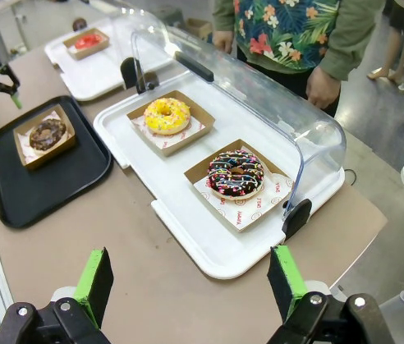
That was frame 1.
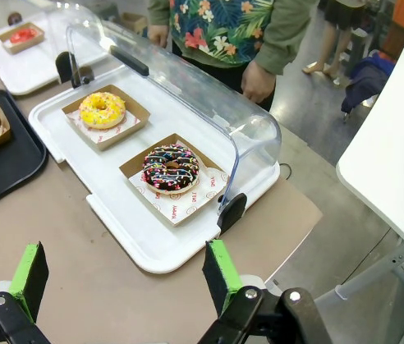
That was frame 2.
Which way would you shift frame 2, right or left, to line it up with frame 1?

Right.

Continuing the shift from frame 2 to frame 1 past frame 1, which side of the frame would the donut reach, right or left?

Right.

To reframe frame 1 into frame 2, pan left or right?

Right.

